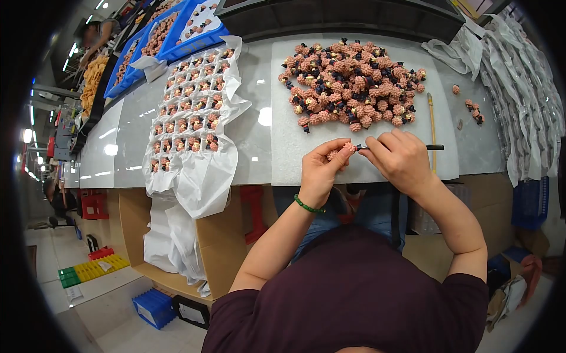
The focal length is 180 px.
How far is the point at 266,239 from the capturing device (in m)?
0.297

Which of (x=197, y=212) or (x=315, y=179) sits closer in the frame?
(x=315, y=179)

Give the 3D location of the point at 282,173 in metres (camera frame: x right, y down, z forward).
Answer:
(-0.001, -0.005, 0.335)

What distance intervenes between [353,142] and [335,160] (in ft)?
0.258

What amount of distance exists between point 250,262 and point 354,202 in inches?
28.31

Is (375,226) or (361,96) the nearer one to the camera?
(361,96)

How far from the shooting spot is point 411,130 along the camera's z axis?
280mm

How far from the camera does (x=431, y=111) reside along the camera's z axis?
0.858 ft

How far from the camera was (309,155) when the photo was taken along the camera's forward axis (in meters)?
0.279

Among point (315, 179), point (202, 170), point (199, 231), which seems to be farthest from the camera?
point (199, 231)

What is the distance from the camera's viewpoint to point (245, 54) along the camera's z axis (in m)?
0.367

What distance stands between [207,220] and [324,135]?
1.219ft

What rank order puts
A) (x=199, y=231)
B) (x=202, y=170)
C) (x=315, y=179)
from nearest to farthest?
(x=315, y=179) < (x=202, y=170) < (x=199, y=231)

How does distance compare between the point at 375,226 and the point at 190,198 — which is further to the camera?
the point at 375,226

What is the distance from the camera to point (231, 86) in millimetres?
305

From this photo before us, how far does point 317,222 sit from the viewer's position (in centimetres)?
48.4

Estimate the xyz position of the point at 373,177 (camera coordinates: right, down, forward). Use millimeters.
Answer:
(161, 1, 298)

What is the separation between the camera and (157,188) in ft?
1.156

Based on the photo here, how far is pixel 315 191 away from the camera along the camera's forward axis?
262 millimetres

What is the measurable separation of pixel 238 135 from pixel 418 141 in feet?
1.062

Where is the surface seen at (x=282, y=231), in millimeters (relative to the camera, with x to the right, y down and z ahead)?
(-2, 88, 285)

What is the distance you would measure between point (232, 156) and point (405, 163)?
0.284 m

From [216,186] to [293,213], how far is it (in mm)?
160
